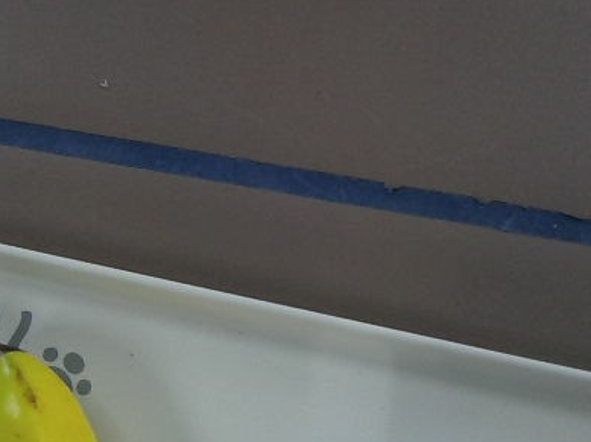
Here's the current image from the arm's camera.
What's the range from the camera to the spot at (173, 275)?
242 mm.
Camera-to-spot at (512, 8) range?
261 mm.
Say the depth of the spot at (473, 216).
245 mm.
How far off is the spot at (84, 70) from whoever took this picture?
258 mm.
